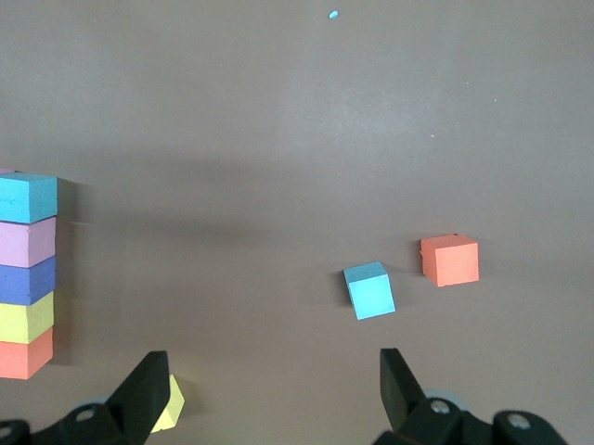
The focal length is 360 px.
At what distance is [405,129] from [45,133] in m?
0.53

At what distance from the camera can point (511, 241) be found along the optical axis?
0.57 m

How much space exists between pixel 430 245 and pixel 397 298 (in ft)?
0.36

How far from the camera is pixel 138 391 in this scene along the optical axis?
0.12m

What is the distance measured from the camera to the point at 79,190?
54.1 centimetres

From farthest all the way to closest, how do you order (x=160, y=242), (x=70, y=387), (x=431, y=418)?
(x=70, y=387)
(x=160, y=242)
(x=431, y=418)

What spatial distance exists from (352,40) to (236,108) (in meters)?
0.19

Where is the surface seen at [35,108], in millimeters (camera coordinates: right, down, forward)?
(-381, -167, 514)

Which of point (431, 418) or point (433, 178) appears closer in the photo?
point (431, 418)

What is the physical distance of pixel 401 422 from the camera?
118 mm

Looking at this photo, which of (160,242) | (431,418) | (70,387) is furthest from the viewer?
(70,387)

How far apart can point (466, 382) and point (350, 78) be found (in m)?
0.55

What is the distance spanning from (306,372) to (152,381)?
52.8 cm

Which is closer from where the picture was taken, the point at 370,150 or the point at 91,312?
the point at 370,150

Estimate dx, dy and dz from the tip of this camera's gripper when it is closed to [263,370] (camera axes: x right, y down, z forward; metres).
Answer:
(-0.051, 0.192, 0.451)

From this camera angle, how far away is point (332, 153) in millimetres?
537

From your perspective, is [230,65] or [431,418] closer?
[431,418]

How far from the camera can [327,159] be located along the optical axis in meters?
0.54

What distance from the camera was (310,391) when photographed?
0.63 meters

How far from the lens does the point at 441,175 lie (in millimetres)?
547

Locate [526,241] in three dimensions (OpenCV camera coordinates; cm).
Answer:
(36.6, 2.8, 57.3)

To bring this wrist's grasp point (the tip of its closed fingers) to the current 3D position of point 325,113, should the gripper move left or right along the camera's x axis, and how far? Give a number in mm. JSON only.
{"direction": "right", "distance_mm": 49}

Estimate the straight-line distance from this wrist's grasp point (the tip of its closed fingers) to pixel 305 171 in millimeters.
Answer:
404

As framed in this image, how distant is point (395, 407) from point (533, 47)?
582mm

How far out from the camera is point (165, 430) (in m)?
0.64

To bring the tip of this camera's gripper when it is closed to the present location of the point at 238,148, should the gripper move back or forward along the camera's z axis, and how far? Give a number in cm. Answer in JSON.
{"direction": "forward", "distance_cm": 36.9}

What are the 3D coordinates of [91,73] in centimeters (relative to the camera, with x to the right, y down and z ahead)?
(-29.5, -21.4, 50.5)
